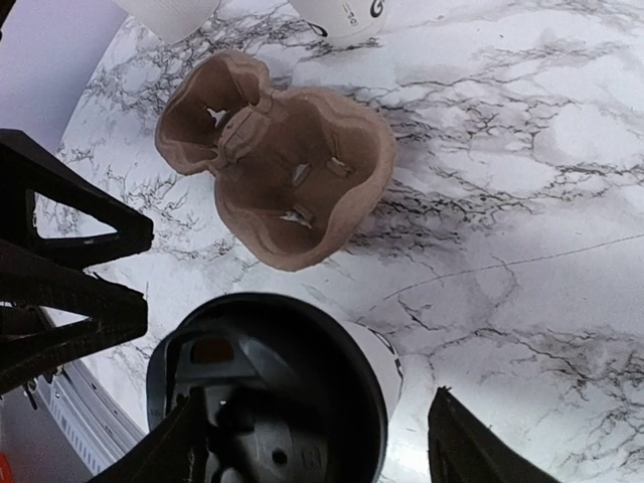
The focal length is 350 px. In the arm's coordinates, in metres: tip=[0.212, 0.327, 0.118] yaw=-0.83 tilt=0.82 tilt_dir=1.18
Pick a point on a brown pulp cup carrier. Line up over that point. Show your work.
Brown pulp cup carrier: at (298, 158)
Where the gripper would land: (317, 414)
Error right in the picture ~ -0.055 m
Error up in the picture ~ 0.143 m
Picture right, in the arm's axes = (cos(yaw), sin(yaw)) = (cos(-0.83), sin(-0.83)) = (0.675, -0.738)
Picture up, in the arm's axes = (-sin(yaw), cos(yaw)) = (0.738, 0.675)
Move = error right * picture right + error up * picture up = -0.055 * (0.675, -0.738) + 0.143 * (0.738, 0.675) = (0.068, 0.137) m
Target = tip + move = (0.212, 0.327) + (0.068, 0.137) = (0.280, 0.464) m
Distance to move = sqrt(0.068**2 + 0.137**2) = 0.153 m
Lined up before moving (within 0.02 m)? 0.153 >= 0.02, so no
